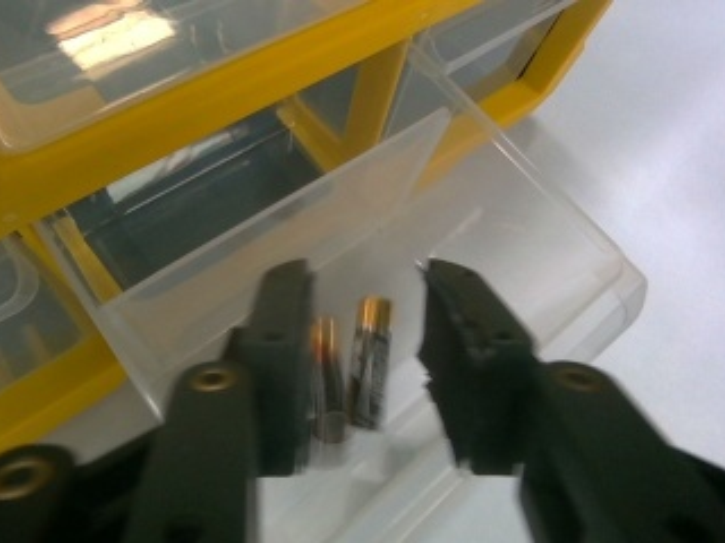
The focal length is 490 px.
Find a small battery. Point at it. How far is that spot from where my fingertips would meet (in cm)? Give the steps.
Where the fingertips would meet: pixel (361, 304), depth: about 11.4 cm
Small battery: pixel (370, 342), depth: about 18.0 cm
Forward = object depth - fingertip depth = 18.0 - 11.4 = 6.6 cm
Right of the fingertips: about 0.9 cm
Down from the fingertips: about 1.8 cm
Distance = sqrt(forward^2 + right^2 + down^2) = sqrt(6.6^2 + 0.9^2 + 1.8^2) = 6.9 cm
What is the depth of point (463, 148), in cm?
25.4
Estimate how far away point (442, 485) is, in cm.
19.8
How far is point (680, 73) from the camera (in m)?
0.32
